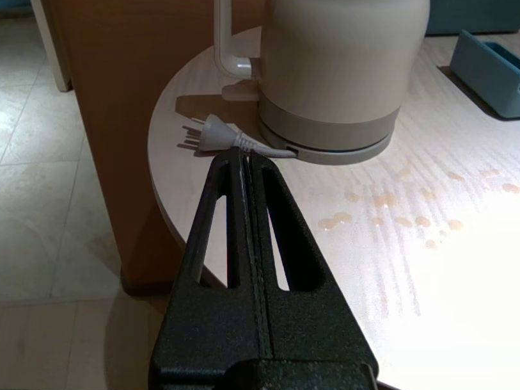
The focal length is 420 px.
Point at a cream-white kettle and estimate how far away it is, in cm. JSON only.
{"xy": [348, 0], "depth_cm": 32.8}
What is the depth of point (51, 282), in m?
1.253
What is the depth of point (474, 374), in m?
0.271
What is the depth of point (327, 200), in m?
0.391
